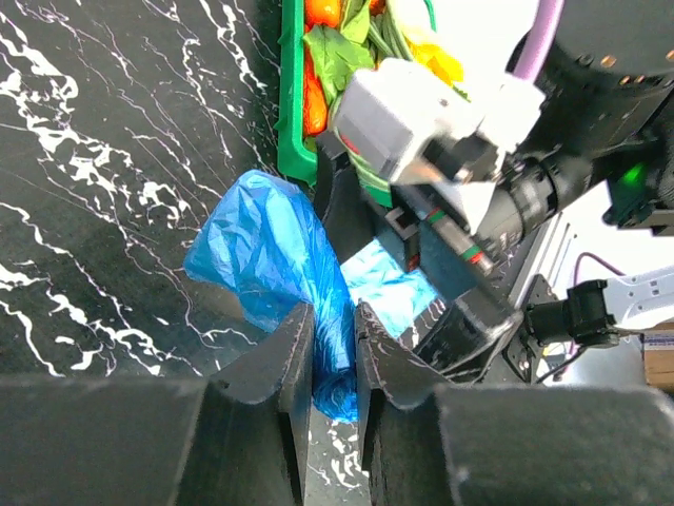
- Distance (the surface at (46, 370), the surface at (163, 277)): 11 centimetres
- the surface at (228, 28) z-depth: 47 centimetres
- the surface at (643, 30) depth: 16 centimetres
- Distance (the surface at (396, 346), the surface at (172, 255)): 31 centimetres
- the surface at (46, 370) depth (from camera): 29 centimetres
- 3D distance between the surface at (643, 30) and the surface at (228, 28): 43 centimetres
- lens-to-surface at (396, 346) distance: 10 centimetres
